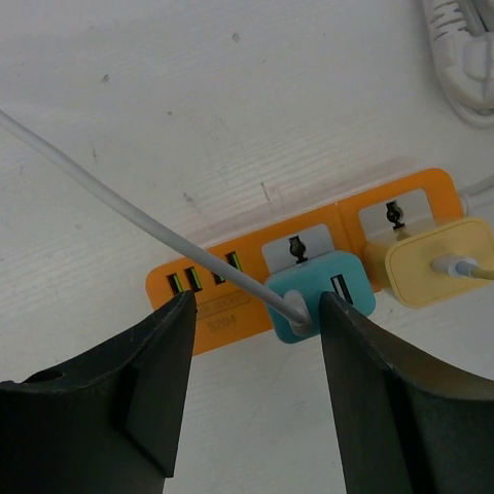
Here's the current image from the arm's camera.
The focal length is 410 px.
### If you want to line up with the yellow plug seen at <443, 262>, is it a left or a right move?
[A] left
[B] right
[B]

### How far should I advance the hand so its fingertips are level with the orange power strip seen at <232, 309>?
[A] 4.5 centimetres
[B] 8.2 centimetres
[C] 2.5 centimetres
[C]

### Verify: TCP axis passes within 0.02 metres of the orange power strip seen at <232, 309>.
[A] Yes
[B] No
[B]

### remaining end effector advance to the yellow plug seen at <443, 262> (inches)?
0.3 inches

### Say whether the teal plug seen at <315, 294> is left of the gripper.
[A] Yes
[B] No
[B]

